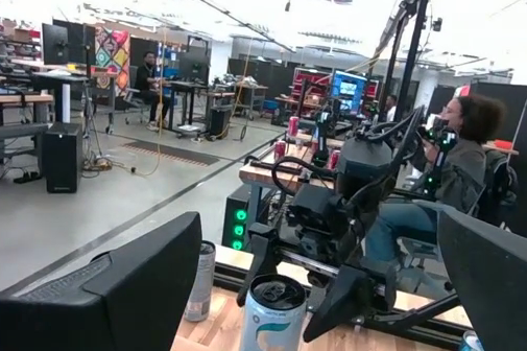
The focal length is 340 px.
Work out how far the gripper fingertips are from the blue-and-silver canned beverage at <274, 317>. Use centimeters.
Answer:
26.9 cm
